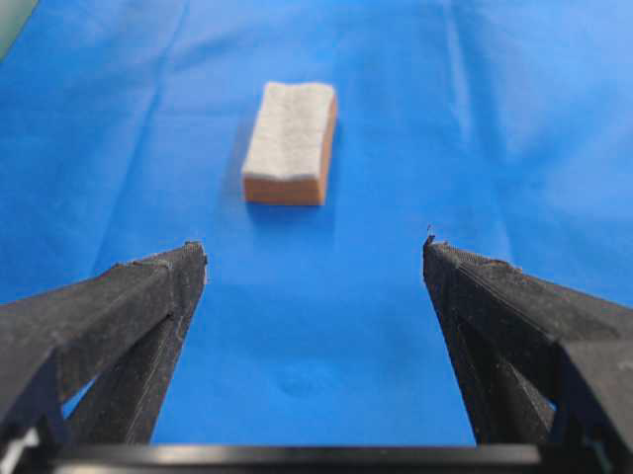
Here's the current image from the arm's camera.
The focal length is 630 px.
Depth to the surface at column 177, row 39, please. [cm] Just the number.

60.8

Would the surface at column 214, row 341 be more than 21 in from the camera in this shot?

no

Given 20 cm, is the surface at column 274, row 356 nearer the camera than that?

no

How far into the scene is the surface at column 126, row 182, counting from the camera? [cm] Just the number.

47.9

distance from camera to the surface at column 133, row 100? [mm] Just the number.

547

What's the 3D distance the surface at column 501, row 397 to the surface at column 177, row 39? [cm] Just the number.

55.3

